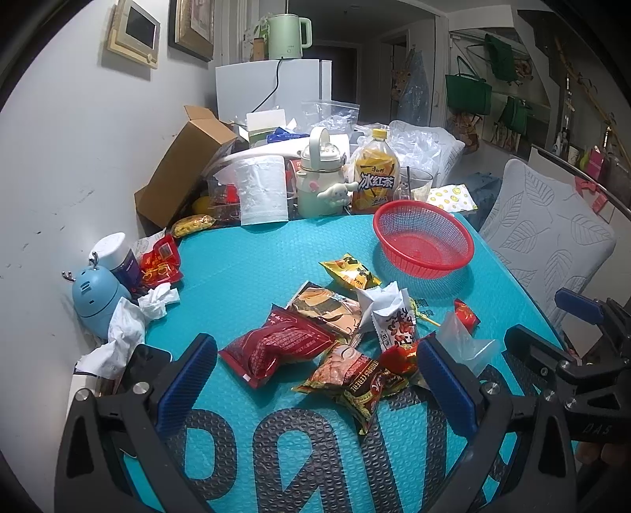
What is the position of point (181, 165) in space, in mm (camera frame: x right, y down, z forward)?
(-260, -200, 394)

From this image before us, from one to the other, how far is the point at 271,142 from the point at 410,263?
19.74 inches

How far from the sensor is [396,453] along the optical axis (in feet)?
0.567

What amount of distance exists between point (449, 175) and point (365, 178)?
0.353 metres

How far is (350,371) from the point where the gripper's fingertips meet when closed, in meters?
0.097

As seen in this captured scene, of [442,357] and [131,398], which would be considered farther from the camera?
[442,357]

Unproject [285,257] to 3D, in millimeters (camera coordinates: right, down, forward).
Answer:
(-47, -16, 396)

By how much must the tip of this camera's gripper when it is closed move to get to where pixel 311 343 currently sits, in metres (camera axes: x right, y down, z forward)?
(-0.003, 0.039, 0.098)

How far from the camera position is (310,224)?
451 millimetres

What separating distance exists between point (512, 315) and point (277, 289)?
0.386m

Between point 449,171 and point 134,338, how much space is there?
0.829 m

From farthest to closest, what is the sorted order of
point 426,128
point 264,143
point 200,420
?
point 426,128
point 264,143
point 200,420

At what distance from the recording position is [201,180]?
45.3cm

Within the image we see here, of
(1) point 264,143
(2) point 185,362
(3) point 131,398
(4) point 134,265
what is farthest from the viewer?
(1) point 264,143

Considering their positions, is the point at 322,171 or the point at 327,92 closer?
the point at 322,171

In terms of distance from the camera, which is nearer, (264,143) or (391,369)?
(391,369)

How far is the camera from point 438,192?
554 mm

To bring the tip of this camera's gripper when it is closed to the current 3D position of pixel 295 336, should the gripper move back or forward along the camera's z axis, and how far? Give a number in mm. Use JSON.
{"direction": "forward", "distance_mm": 96}

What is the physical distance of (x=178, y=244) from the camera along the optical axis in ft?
1.408

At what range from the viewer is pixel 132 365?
0.734ft

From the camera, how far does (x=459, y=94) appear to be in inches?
51.56

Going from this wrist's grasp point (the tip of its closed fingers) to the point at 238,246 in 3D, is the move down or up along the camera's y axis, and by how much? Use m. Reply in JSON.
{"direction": "up", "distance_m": 0.071}

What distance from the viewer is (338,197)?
448 millimetres

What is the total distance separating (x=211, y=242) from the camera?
0.424 meters

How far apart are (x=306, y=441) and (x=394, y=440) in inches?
3.44

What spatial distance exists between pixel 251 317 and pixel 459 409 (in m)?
0.278

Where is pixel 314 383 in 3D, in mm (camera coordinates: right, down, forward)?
(0, 108, 206)
